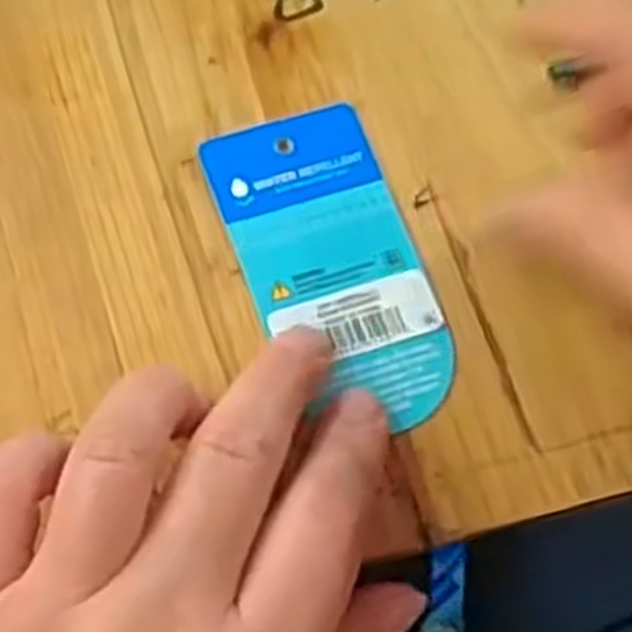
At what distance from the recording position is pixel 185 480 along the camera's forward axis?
9.15 inches

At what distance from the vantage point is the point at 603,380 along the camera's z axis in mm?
295

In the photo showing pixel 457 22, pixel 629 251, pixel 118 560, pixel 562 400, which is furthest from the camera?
pixel 457 22

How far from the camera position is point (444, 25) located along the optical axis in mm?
331

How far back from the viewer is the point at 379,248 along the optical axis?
299 millimetres

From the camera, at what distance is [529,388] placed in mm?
293

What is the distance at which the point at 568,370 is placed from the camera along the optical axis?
0.968 feet

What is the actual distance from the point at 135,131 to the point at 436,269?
0.303ft

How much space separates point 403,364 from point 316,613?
0.263 feet

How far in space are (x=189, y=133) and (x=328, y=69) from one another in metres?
0.046

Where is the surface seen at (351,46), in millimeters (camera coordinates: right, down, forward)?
(9, -79, 322)

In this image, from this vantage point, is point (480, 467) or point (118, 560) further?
point (480, 467)

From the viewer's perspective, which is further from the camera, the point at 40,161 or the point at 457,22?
the point at 457,22

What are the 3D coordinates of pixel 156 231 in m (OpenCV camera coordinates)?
(-0.044, -0.023, 0.293)

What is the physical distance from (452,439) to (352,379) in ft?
0.098

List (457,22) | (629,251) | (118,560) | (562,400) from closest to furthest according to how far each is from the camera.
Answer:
(118,560), (629,251), (562,400), (457,22)

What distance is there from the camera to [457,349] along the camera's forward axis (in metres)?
0.293

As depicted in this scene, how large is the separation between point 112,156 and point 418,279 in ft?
0.300

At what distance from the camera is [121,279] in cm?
28.6

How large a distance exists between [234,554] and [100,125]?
0.135 meters

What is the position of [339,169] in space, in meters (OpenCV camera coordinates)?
(0.006, -0.041, 0.306)

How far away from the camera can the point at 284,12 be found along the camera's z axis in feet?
1.063
